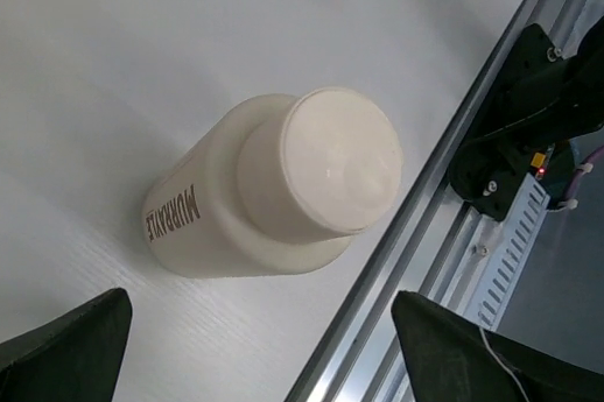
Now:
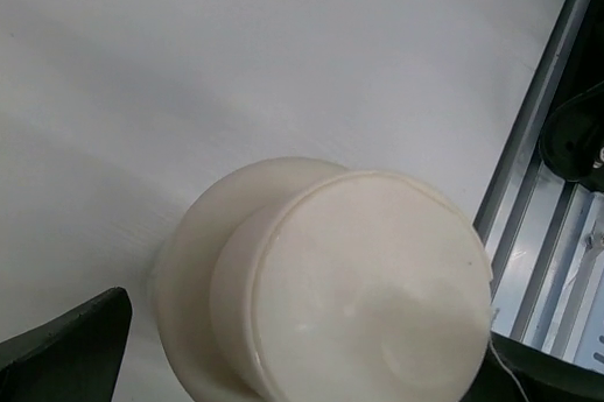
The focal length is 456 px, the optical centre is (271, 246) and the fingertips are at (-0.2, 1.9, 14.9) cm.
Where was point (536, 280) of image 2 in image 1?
[434, 270]
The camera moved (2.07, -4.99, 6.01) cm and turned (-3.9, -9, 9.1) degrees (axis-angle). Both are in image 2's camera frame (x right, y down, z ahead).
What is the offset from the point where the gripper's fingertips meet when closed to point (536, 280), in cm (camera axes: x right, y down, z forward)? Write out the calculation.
Same point in image 1: (434, 270)
Lens distortion: small
Corrected for the turn = (434, 270) rotated by (3.9, 9, -9.1) degrees = (520, 206)
Shift in y = 206 − 280 = -74 px
Pixels from centre = 206 − 246 = -40 px
Depth = (focal length × move down − pixels from centre × move ahead) / shift = (456 × (-4.99) − (-40) × 6.01) / (-74) = (-2275.44 − (-240.4)) / (-74) = -2035.04 / (-74) = 27.5 cm
Right of the camera ≈ 16.2 cm
Down from the camera ≈ 2.1 cm
From the fingertips = (right, down, depth) − fingertips = (16.2, 2.1, 27.5) − (-0.2, 1.9, 14.9) = (16.4, 0.2, 12.6) cm
Between the fingers? no
